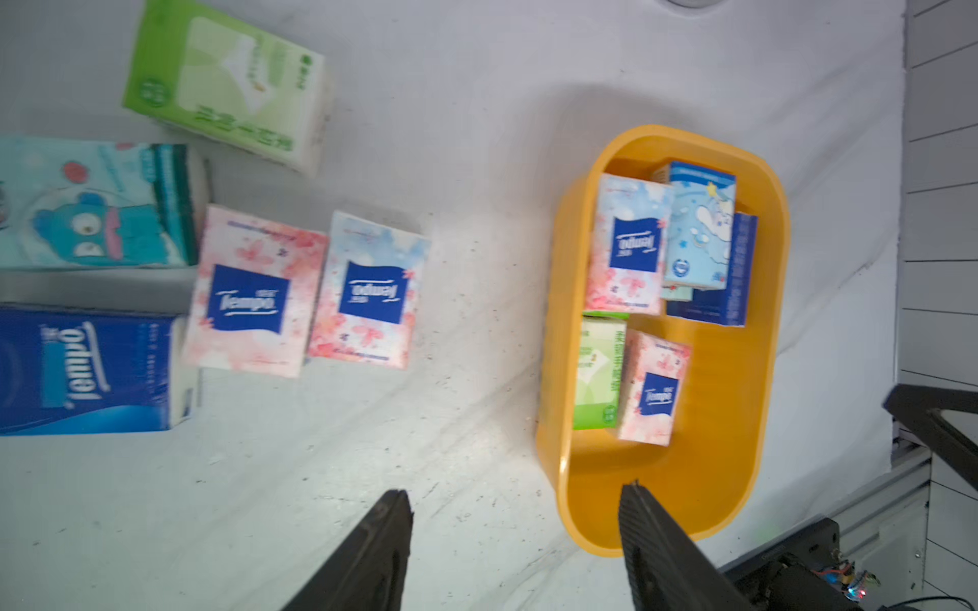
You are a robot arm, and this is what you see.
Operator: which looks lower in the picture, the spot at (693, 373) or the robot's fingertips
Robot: the robot's fingertips
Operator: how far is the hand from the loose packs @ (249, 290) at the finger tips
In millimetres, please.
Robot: 149mm
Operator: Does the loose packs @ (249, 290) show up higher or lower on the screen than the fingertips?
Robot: higher
